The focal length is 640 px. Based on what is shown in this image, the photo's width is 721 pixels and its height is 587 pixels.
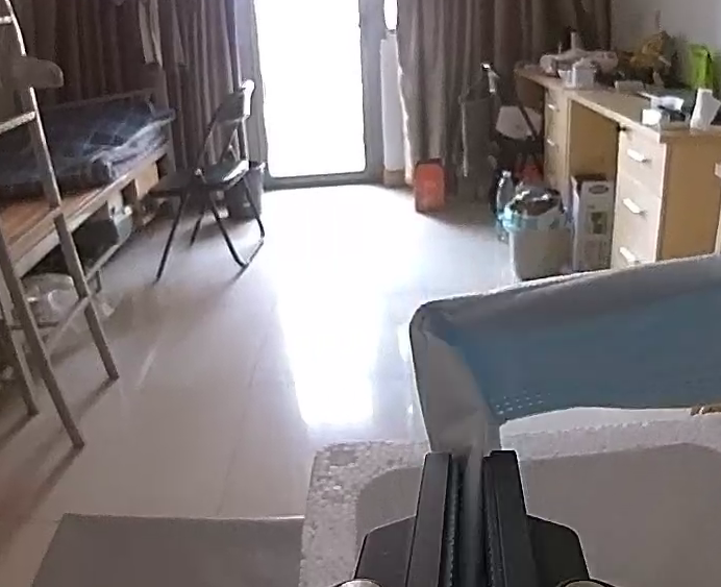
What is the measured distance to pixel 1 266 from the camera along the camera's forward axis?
146.0 centimetres

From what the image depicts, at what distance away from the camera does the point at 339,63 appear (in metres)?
3.482

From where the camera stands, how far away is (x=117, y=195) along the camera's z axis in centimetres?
287.4

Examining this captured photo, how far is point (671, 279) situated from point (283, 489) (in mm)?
1468

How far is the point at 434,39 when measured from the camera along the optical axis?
325.6 centimetres

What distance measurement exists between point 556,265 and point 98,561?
7.549 ft

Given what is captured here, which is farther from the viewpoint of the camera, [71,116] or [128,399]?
[71,116]

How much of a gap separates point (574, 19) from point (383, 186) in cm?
144.8

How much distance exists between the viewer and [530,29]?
126.55 inches

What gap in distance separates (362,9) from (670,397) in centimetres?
360.1

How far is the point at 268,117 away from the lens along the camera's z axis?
3602 mm

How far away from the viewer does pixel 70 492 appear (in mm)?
1483

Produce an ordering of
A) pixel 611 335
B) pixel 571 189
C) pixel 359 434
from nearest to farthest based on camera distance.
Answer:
pixel 611 335 → pixel 359 434 → pixel 571 189

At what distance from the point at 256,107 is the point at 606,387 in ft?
11.926

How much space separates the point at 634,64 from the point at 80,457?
2554 mm

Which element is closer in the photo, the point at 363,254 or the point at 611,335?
the point at 611,335

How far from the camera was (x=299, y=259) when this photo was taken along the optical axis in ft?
9.143

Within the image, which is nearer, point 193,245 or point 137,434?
point 137,434

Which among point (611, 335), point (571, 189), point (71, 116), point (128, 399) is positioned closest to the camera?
point (611, 335)

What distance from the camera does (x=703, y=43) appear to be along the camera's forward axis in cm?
215.8

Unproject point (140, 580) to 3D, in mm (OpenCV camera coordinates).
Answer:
(-147, 179, 365)

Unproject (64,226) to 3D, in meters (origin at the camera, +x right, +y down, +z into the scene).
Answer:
(-0.912, -0.202, 1.806)

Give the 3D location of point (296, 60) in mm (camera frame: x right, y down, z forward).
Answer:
(-394, -1311, 3477)
